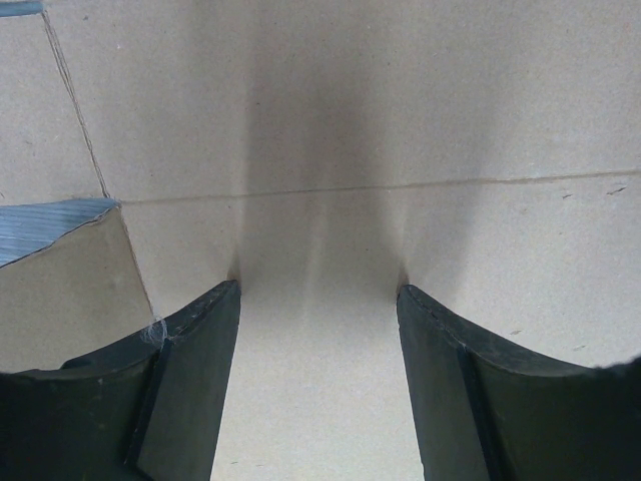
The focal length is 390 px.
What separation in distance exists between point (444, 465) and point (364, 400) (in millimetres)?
82

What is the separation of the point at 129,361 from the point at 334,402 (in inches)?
4.65

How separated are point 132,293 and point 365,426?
118 mm

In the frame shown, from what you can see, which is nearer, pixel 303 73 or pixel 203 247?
pixel 303 73

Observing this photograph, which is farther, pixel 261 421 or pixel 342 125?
pixel 261 421

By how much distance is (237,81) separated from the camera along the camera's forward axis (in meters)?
0.11

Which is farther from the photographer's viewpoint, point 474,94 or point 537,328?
point 537,328

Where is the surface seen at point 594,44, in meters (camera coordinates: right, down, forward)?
(0.078, -0.056, 0.110)

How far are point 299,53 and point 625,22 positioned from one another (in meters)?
0.09

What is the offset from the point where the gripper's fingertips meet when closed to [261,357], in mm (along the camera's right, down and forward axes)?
(-22, 30, 12)

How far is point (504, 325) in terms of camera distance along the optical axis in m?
0.15

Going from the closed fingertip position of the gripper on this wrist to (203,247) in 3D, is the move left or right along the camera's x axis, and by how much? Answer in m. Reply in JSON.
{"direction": "left", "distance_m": 0.039}

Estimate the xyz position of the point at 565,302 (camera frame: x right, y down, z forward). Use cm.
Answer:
(9.4, 2.3, 15.0)

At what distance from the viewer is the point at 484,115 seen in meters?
0.12

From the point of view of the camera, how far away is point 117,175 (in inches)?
4.97

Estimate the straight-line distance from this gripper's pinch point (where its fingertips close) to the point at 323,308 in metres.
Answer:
0.009

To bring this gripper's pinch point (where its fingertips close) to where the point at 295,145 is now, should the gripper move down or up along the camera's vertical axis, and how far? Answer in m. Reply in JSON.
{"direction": "up", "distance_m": 0.047}

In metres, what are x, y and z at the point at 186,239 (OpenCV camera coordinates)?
(-0.047, -0.001, 0.137)

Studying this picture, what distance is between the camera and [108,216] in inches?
5.15

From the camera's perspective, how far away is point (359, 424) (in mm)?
180

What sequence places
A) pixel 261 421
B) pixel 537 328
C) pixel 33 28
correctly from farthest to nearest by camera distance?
pixel 261 421
pixel 537 328
pixel 33 28

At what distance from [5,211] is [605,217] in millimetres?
205

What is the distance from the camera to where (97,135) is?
0.395 ft

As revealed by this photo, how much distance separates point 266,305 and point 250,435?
0.251ft

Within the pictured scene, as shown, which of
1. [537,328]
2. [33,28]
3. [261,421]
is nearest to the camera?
[33,28]

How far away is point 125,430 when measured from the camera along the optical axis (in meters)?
0.06

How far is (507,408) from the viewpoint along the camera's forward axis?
2.43 inches
